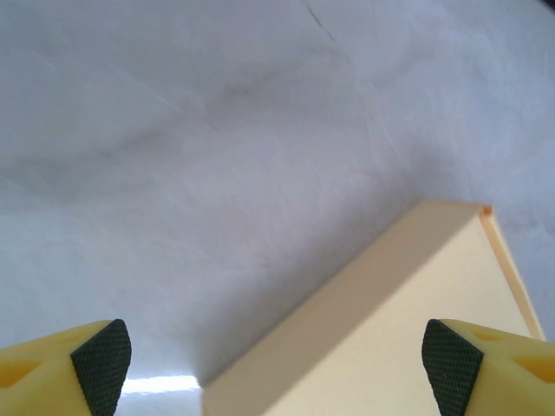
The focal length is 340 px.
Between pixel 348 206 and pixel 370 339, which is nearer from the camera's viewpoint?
pixel 370 339

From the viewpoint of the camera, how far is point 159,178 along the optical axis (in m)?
0.140

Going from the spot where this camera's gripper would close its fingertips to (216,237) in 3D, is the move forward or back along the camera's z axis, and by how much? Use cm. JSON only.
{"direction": "forward", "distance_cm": 5.9}

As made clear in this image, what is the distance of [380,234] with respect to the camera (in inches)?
7.14

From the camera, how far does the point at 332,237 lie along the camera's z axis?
0.563 ft

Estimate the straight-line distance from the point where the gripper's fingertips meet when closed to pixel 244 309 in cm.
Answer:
7.1

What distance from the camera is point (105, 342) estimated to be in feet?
0.266

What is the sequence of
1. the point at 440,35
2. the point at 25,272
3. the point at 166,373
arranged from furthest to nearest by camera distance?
1. the point at 440,35
2. the point at 166,373
3. the point at 25,272

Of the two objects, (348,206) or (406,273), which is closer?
(406,273)

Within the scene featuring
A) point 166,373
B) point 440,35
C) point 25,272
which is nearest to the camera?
point 25,272

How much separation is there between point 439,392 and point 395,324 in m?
0.056

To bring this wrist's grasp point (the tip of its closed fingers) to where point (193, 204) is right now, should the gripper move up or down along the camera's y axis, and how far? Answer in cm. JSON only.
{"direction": "up", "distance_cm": 3.7}

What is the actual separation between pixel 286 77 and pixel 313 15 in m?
0.031

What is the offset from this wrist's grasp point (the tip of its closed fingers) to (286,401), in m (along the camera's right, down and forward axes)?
(0.004, 0.037, 0.033)

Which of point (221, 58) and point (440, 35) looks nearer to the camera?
point (221, 58)

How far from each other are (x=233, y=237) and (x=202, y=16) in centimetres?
9.3

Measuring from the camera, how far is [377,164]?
6.87 inches

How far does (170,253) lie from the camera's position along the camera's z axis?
146mm

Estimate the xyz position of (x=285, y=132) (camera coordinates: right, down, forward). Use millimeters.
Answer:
(6, -35, 155)

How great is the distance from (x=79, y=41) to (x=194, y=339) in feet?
0.426

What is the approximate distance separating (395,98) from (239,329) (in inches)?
5.46

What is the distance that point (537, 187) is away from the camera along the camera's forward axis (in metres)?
0.218

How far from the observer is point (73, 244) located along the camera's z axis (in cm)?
13.2

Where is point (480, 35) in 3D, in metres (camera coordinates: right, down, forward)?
(0.115, -0.096, 0.186)

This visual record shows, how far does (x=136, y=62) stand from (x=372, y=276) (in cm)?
13.4

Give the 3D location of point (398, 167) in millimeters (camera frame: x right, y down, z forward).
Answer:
(66, -22, 179)

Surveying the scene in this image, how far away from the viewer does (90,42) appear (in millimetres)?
125
